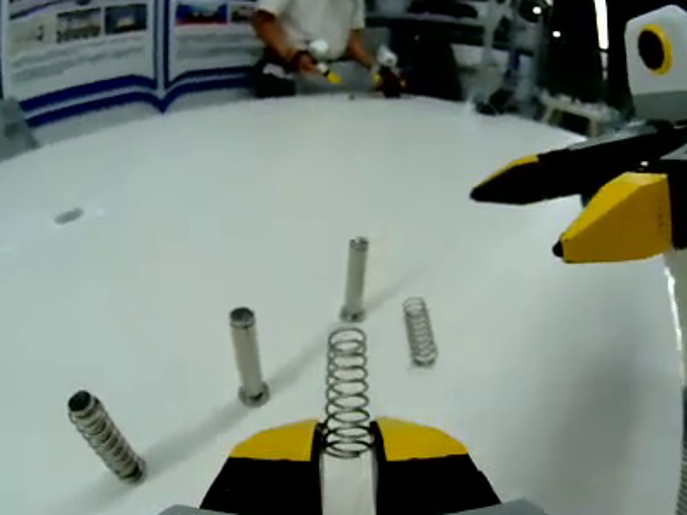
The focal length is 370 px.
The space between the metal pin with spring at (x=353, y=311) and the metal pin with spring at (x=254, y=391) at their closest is 8 centimeters.
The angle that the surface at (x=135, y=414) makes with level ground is 0 degrees.
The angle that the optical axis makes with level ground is 31 degrees.
